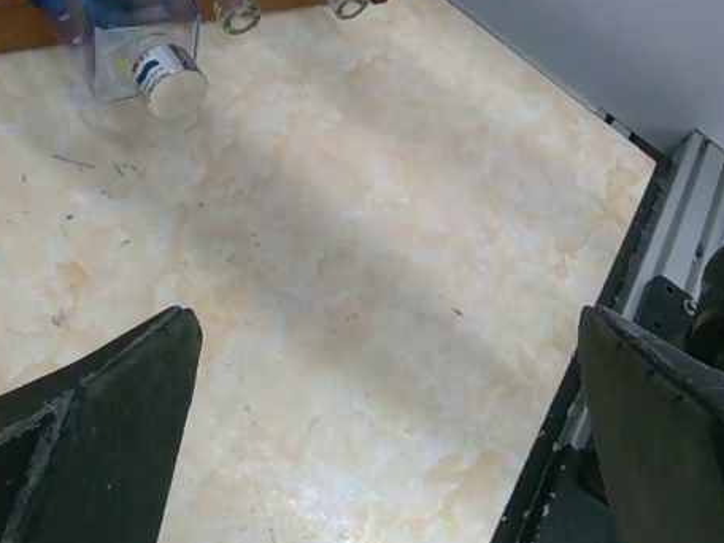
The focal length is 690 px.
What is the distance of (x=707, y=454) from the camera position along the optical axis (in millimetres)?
88

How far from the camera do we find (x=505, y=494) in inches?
16.34

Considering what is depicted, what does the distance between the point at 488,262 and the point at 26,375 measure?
30.2 centimetres

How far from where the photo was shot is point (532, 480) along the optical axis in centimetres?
42.8

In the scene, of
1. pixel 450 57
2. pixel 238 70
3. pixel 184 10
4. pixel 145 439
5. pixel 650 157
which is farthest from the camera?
pixel 650 157

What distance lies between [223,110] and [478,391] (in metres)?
0.256

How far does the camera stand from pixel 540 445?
440 mm

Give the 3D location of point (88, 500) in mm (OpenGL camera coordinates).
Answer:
(-39, -32, -99)

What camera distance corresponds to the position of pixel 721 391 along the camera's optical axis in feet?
0.316

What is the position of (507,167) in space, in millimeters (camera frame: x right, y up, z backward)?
(118, 85, -550)

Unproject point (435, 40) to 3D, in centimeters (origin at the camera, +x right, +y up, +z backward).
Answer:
(6.5, 20.4, -59.4)

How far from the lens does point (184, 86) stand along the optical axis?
0.357 metres

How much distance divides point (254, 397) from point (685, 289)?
36.9 cm

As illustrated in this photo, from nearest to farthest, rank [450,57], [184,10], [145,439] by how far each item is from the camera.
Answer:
[145,439] → [184,10] → [450,57]

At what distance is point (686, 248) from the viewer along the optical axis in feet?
1.905

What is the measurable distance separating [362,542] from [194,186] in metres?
0.234

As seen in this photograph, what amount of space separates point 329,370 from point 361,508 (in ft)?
0.260

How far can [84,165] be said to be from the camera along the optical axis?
0.416 m

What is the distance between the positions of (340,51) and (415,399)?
28.6 centimetres

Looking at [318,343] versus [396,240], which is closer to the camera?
[318,343]

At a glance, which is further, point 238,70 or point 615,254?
point 615,254

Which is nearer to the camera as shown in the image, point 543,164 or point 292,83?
point 292,83

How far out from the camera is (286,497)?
0.369 meters
